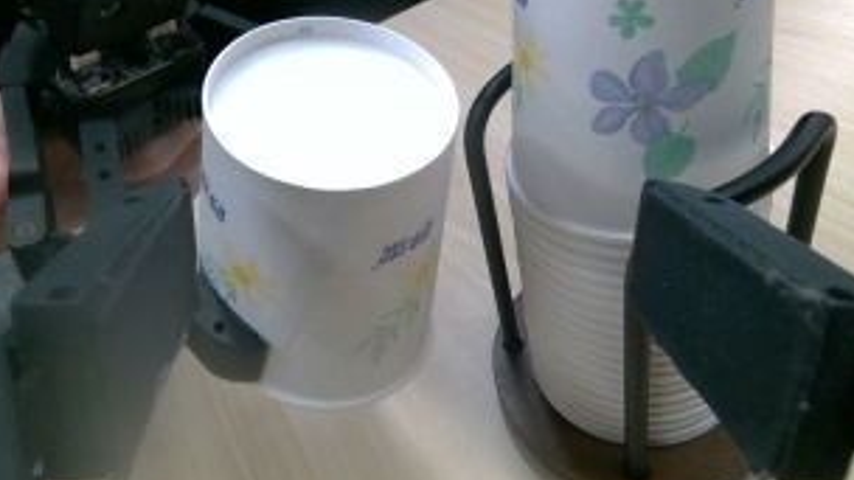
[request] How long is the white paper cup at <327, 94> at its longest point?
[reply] 95 mm
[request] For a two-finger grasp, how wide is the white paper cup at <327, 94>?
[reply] 51 mm
